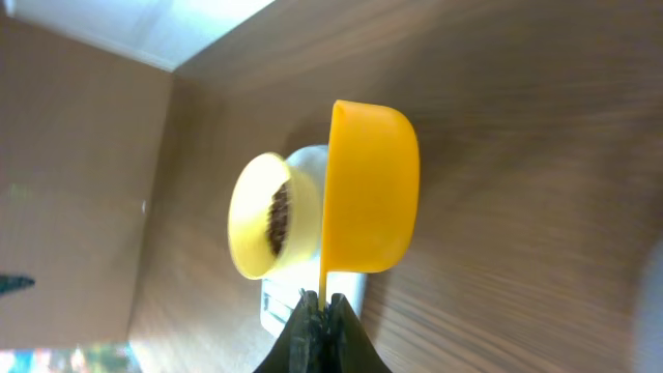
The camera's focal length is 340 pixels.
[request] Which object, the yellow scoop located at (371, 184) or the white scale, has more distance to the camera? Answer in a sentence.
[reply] For the yellow scoop located at (371, 184) versus the white scale, the deeper object is the white scale.
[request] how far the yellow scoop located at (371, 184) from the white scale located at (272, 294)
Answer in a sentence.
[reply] Measured in 3D, the distance from the yellow scoop located at (371, 184) to the white scale located at (272, 294) is 13 in.
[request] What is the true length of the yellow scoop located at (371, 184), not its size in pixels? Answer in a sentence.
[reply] Lengthwise, the yellow scoop located at (371, 184) comes in at around 2 in.
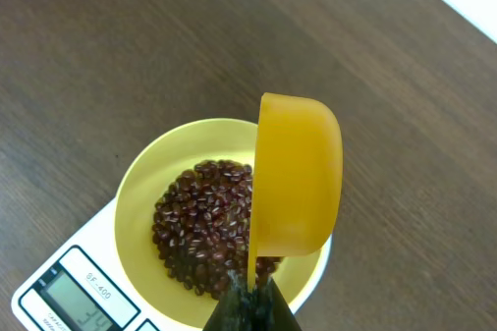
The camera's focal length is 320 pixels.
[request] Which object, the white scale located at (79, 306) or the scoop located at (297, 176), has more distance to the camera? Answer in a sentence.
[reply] For the white scale located at (79, 306) versus the scoop located at (297, 176), the deeper object is the white scale.
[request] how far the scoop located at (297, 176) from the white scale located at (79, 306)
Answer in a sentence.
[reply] Measured in 3D, the distance from the scoop located at (297, 176) to the white scale located at (79, 306) is 8 in.
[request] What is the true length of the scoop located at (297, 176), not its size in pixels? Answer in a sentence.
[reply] Lengthwise, the scoop located at (297, 176) comes in at around 2 in.
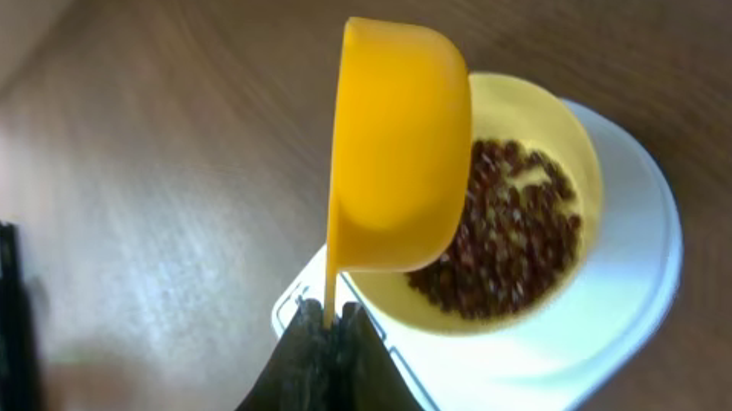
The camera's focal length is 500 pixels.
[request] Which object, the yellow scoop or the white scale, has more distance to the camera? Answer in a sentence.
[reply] For the yellow scoop versus the white scale, the deeper object is the white scale.
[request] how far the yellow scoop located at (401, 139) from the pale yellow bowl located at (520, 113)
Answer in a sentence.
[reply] Measured in 3D, the distance from the yellow scoop located at (401, 139) to the pale yellow bowl located at (520, 113) is 6 in.
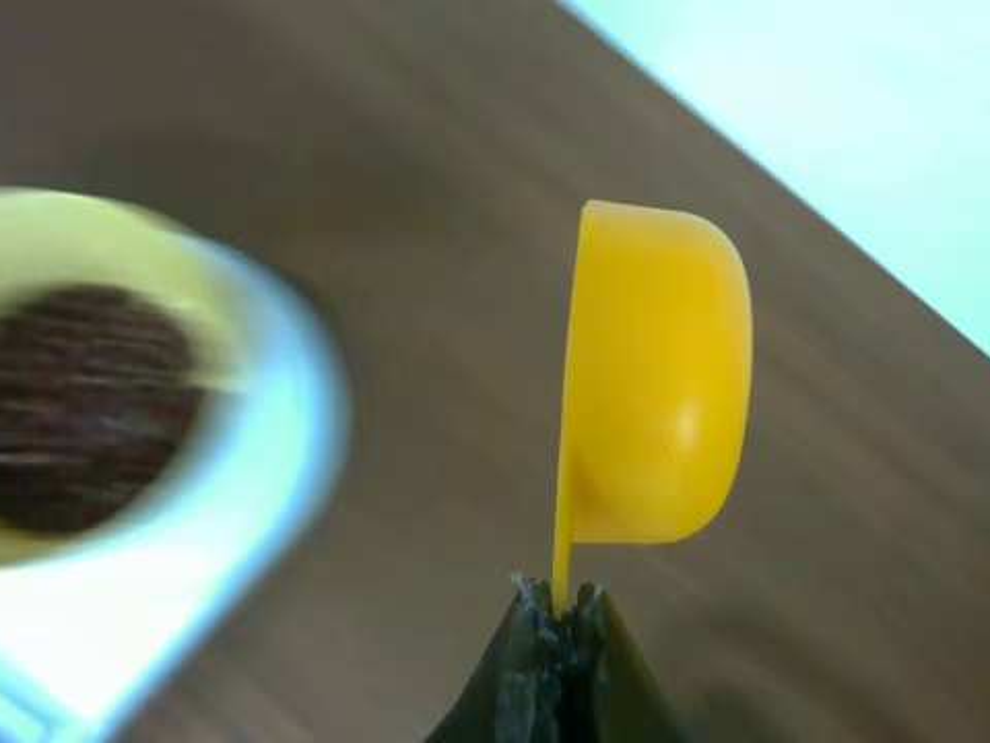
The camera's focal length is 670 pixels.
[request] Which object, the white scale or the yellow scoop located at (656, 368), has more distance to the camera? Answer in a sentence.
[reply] For the white scale versus the yellow scoop located at (656, 368), the deeper object is the white scale.
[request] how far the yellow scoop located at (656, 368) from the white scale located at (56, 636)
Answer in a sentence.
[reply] Measured in 3D, the distance from the yellow scoop located at (656, 368) to the white scale located at (56, 636) is 10 in.
